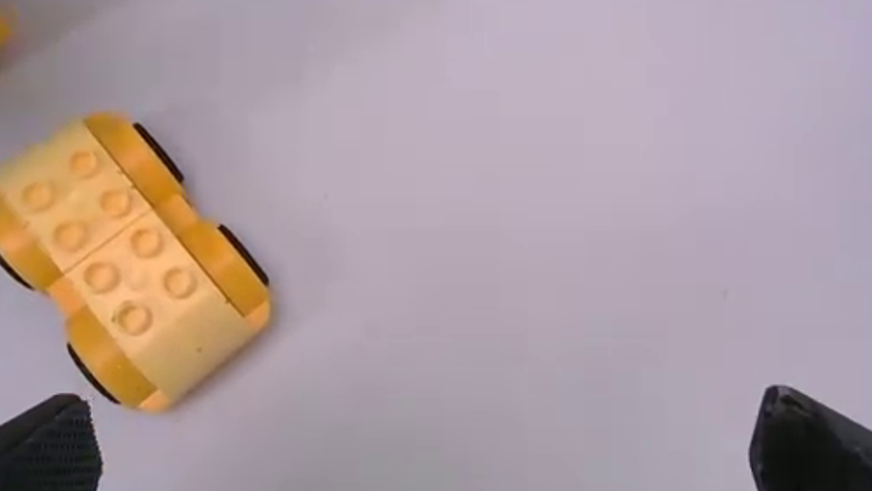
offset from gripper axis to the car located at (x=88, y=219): left by 10.0 centimeters, down by 2.8 centimeters
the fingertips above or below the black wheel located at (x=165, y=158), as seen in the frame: below
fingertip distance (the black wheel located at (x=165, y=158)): 18.0 centimeters
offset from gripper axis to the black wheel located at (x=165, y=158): left by 9.2 centimeters, down by 2.7 centimeters
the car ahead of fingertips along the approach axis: 10.9 centimeters
